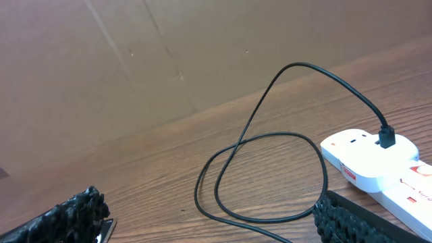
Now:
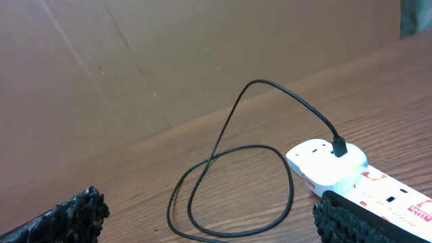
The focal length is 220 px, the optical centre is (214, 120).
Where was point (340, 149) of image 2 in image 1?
[388, 140]
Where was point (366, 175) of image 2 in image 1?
[416, 169]
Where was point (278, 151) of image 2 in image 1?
[310, 140]
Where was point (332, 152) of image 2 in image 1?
[377, 142]
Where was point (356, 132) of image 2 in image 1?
[401, 124]
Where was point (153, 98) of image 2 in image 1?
[180, 81]
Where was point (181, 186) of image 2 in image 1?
[208, 170]
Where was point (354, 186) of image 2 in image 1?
[400, 180]
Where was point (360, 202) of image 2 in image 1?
[407, 198]
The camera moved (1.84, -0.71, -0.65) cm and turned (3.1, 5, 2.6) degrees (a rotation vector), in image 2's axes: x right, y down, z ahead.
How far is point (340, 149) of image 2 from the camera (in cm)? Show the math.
Same point in image 1: (388, 140)
Lens distortion: small
Corrected for the turn = (388, 140) rotated by (-3.1, -5, -2.6) degrees = (360, 143)
Parallax in x = 360 - 340 = 20 px
Pixels from centre = 360 - 214 = 146 px
Depth = (focal length * move right - pixels from centre * move ahead) / parallax = (220 * 1.84 - 146 * (-0.65)) / 20 = (404.8 - (-94.9)) / 20 = 499.7 / 20 = 25.0 cm
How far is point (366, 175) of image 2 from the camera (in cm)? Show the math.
Same point in image 1: (416, 169)
Lens distortion: small
Corrected for the turn = (416, 169) rotated by (-3.1, -5, -2.6) degrees = (387, 169)
Parallax in x = 387 - 366 = 21 px
Pixels from centre = 387 - 214 = 173 px
Depth = (focal length * move right - pixels from centre * move ahead) / parallax = (220 * 1.84 - 173 * (-0.65)) / 21 = (404.8 - (-112.45)) / 21 = 517.25 / 21 = 24.6 cm
